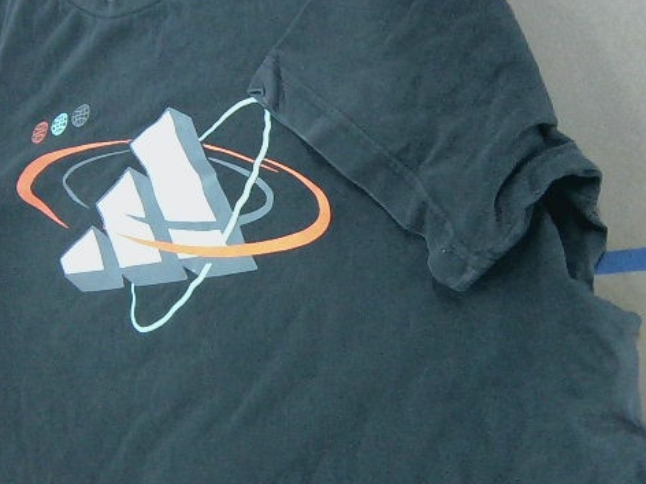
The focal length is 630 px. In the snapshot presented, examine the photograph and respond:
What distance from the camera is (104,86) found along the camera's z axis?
448 millimetres

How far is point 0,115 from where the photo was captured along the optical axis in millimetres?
504

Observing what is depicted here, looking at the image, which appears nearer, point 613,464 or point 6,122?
point 613,464

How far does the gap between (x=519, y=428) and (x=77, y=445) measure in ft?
0.954

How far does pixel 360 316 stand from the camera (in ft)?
1.082

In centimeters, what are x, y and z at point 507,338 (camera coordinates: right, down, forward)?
(8.4, 4.4, 28.7)

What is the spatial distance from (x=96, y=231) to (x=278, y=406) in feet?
0.610

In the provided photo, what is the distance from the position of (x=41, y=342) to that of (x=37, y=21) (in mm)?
243

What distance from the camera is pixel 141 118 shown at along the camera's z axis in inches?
16.80

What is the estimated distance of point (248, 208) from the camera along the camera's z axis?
37.6 centimetres

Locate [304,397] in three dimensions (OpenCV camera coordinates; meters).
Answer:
(-0.010, 0.082, 0.342)

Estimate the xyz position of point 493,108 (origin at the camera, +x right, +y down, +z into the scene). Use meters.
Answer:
(0.077, -0.060, 0.280)

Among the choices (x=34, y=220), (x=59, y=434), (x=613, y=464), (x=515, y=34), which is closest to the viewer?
(x=613, y=464)

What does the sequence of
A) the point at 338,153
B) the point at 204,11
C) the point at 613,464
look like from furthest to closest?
the point at 204,11, the point at 338,153, the point at 613,464

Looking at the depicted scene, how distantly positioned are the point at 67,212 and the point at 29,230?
0.040m

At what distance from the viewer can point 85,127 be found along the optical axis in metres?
0.453

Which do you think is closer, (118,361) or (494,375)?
(494,375)

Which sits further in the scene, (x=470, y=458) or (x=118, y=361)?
(x=118, y=361)

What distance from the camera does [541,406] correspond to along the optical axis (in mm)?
275

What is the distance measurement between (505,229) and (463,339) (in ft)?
0.197

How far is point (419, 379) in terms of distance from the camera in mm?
309

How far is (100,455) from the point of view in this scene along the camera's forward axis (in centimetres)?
41.5

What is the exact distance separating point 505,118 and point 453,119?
0.101ft
